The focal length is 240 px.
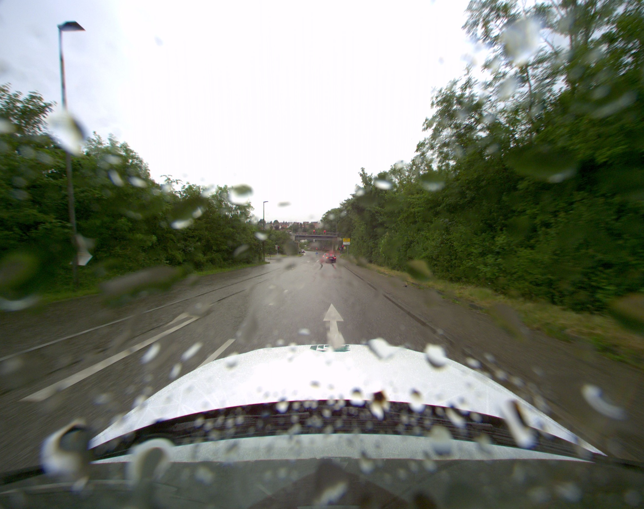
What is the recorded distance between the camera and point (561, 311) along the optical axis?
5.29 meters

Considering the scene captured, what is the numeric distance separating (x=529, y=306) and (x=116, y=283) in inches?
624

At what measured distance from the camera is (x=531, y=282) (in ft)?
21.7

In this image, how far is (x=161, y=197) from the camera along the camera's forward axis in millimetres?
13611

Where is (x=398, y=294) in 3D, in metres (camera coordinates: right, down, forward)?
(2.57, 1.46, 8.65)

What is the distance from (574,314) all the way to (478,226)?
4767 millimetres

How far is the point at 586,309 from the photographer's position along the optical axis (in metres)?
5.18

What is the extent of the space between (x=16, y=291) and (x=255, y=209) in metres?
19.0

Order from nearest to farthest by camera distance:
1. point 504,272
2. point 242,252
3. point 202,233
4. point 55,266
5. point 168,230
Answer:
point 504,272
point 55,266
point 168,230
point 202,233
point 242,252

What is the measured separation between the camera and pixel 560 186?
24.6ft

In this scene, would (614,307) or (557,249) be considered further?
(557,249)

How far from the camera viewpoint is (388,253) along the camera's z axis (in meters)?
20.9

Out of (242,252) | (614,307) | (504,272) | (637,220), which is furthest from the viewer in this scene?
(242,252)

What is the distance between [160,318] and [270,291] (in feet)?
14.9

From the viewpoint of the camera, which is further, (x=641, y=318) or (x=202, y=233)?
(x=202, y=233)

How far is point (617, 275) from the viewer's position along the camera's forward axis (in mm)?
4523

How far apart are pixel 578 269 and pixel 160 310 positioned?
10018 millimetres

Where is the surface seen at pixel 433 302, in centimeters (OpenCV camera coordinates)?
(334, 151, 752)

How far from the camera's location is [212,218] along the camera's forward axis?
22.7 metres

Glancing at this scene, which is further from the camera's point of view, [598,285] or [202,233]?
[202,233]

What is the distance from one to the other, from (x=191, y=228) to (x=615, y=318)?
23.2 m

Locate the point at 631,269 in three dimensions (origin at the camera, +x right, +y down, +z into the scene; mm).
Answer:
(5440, 291, 4303)

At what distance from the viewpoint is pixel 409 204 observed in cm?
1732
